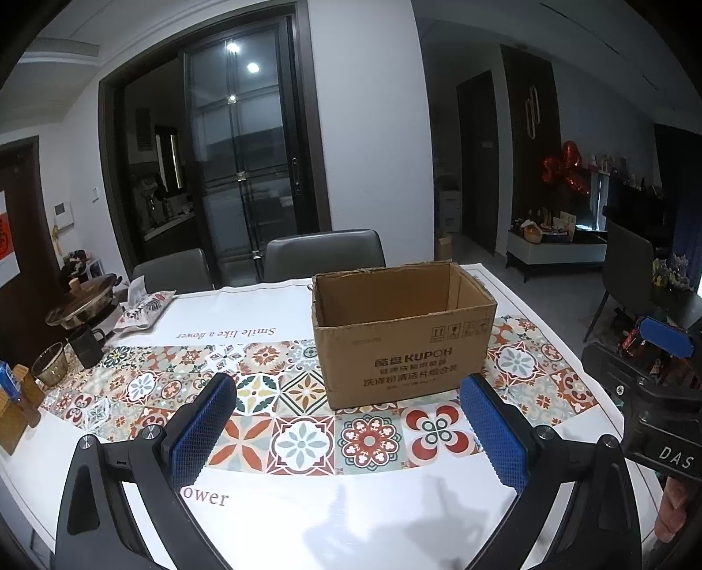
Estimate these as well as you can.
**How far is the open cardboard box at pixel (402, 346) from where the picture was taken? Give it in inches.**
12.4 inches

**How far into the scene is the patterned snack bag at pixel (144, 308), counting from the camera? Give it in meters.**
0.608 meters

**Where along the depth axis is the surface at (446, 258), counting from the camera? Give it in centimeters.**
162.6 centimeters

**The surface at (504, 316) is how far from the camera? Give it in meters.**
0.529 meters

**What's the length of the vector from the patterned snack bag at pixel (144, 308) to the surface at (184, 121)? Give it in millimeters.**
1338 millimeters

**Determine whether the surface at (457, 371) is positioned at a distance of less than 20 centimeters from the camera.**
no

